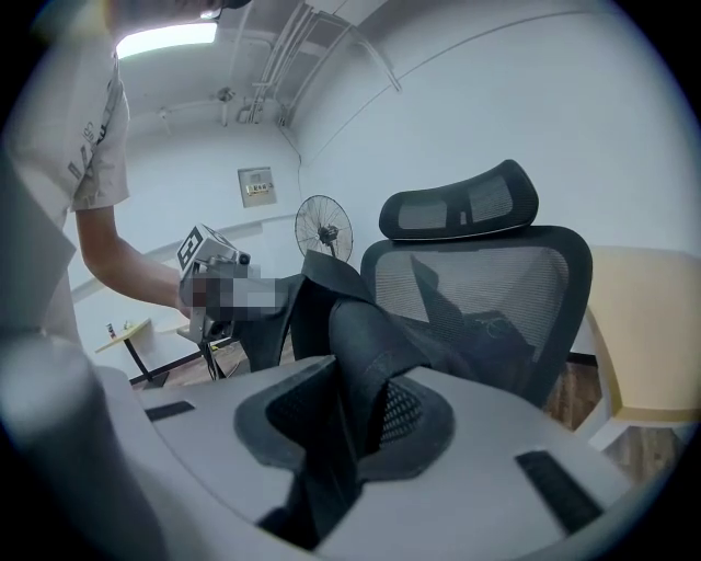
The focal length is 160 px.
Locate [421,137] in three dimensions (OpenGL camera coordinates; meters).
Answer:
(0.496, 0.997, -0.931)

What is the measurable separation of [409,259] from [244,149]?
2726 mm

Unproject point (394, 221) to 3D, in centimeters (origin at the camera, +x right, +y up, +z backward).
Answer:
(11.4, 14.6, -42.4)

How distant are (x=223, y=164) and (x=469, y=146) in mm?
2643

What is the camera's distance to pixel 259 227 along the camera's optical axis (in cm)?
201.8

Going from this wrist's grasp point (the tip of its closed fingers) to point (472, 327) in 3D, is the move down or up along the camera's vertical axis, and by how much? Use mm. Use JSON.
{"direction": "down", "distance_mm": 48}

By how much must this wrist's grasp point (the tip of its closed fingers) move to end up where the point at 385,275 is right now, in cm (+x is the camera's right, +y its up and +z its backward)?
(10.1, 5.5, -35.9)

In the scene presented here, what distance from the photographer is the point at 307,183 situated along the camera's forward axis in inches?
86.80

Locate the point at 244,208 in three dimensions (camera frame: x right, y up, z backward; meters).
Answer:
(-1.394, 0.878, -1.847)

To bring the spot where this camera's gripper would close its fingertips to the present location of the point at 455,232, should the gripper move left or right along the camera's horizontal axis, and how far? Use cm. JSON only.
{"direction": "right", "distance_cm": 23.2}

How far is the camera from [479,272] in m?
0.28

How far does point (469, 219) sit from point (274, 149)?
2821mm

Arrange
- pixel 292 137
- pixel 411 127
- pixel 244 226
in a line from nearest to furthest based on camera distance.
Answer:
pixel 411 127, pixel 244 226, pixel 292 137

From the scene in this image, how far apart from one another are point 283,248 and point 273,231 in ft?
0.88

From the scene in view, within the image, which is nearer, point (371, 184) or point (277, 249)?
point (371, 184)

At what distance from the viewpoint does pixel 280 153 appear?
80.72 inches

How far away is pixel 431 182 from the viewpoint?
102.1 cm

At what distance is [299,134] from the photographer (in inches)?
77.66

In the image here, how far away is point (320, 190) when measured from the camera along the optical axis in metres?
2.01

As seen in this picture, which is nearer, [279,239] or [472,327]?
[472,327]

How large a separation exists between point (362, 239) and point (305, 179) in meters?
1.41

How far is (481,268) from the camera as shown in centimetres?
27.4

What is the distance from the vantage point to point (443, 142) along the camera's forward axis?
84.6 cm

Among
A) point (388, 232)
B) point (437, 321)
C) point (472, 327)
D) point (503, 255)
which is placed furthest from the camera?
point (388, 232)

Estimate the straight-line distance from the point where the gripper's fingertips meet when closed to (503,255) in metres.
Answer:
0.33

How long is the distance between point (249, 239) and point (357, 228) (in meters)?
1.43

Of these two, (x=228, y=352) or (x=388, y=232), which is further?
(x=228, y=352)
